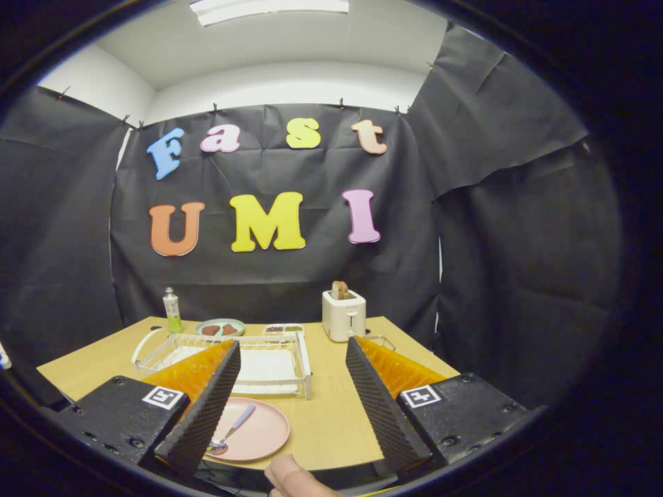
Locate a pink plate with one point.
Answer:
(262, 431)

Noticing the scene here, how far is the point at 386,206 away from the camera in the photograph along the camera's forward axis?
112.2 cm

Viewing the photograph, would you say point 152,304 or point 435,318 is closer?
point 152,304

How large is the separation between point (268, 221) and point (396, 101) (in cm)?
136.5

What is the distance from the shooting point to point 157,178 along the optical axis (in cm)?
87.9

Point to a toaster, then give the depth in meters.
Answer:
[344, 315], 0.700 meters

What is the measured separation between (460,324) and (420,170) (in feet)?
3.191

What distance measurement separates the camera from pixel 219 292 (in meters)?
0.932

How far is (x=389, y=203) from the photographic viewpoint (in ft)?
3.711

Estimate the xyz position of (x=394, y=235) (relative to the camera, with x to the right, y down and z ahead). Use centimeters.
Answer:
(33.0, -7.6, 112.5)

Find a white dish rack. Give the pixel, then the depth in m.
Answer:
(262, 358), 0.531 m

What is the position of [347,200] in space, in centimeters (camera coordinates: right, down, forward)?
(8.3, -27.5, 109.5)

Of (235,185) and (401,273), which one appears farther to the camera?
(401,273)

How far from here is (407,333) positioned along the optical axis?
1.087m

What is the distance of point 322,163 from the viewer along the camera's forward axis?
1.098 m

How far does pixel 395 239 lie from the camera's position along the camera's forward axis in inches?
44.23

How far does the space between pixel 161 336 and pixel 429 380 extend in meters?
0.916

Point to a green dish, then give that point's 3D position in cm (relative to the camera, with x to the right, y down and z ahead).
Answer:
[220,327], at (-43.3, 36.7, 75.9)

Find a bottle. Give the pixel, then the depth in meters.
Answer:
(172, 311), 0.649 meters

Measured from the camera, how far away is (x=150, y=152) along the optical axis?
86.5cm

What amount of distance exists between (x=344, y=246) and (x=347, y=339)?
1.709 feet
